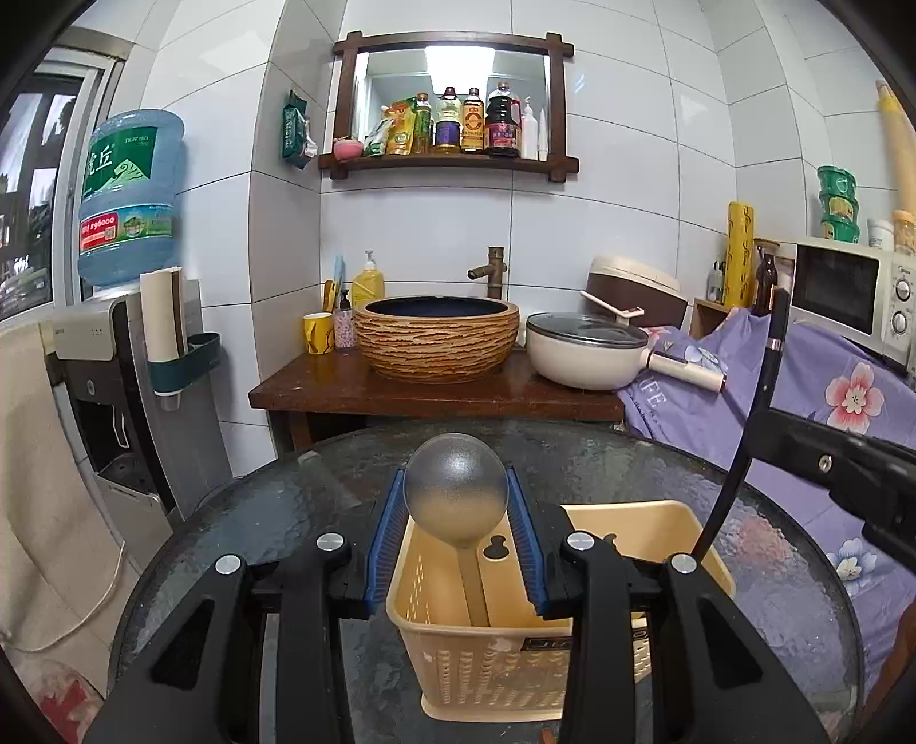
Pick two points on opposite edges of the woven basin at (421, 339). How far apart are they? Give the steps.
Physical size ≈ 33.5 cm
Edge pixels: (357, 336), (513, 342)
Size in pixels = sqrt((513 - 357)^2 + (342 - 336)^2) = 156 px
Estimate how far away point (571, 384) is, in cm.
70.0
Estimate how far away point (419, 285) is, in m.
1.035
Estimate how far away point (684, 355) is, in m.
0.642
